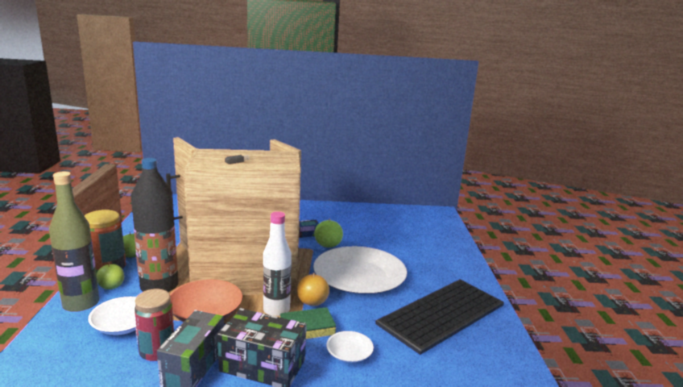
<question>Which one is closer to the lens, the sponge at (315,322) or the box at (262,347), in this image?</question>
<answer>box</answer>
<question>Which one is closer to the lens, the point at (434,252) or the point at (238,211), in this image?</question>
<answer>point at (238,211)</answer>
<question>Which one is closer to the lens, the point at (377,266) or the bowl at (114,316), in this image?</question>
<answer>bowl at (114,316)</answer>
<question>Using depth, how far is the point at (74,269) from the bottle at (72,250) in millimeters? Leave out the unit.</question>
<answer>45</answer>
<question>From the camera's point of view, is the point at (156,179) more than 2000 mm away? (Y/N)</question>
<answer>N</answer>
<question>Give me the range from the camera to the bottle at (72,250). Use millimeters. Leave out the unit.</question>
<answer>1054</answer>
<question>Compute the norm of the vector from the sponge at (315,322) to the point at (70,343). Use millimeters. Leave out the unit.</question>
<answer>484</answer>
